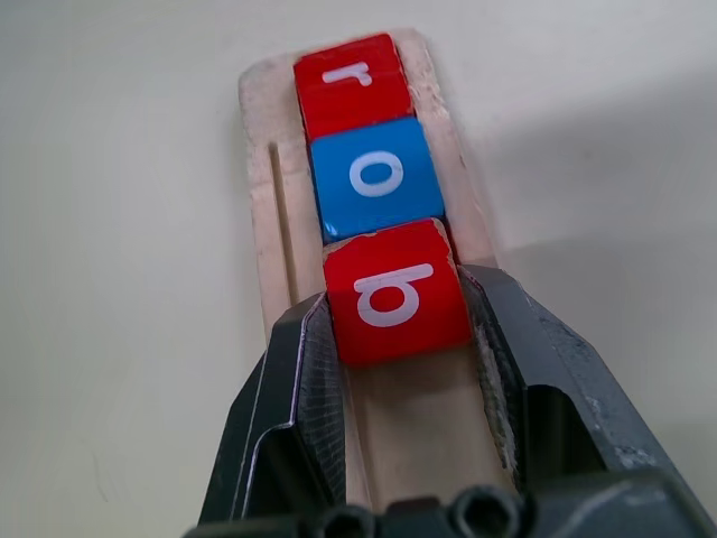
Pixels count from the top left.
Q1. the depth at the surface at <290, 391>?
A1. 2.6 in

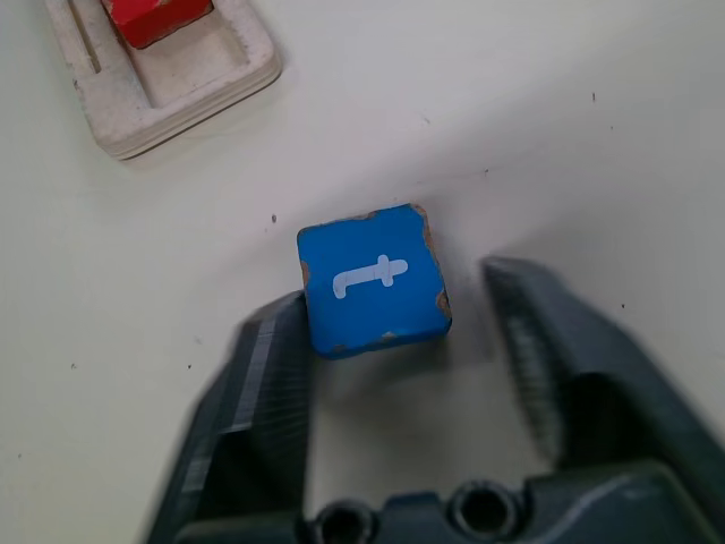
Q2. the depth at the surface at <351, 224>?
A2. 4.1 in

